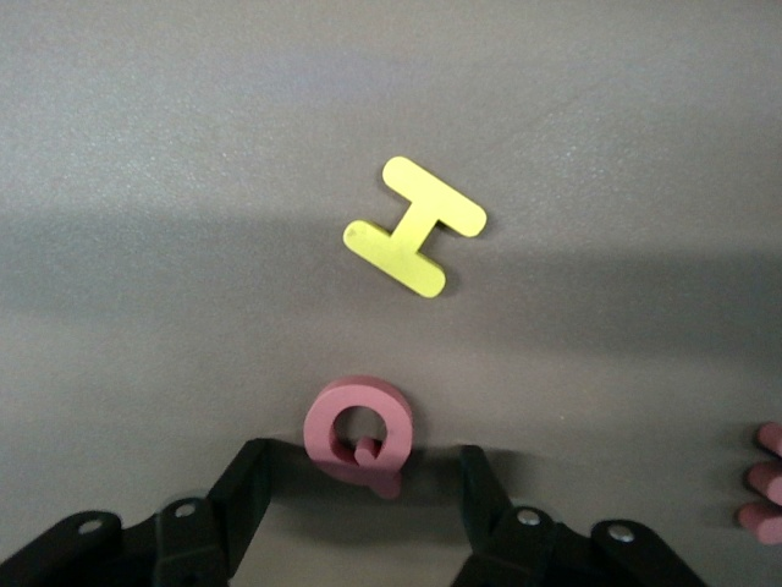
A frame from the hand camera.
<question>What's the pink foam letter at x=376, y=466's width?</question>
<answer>~3.1cm</answer>
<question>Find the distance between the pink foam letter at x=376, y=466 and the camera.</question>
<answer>~14.0cm</answer>
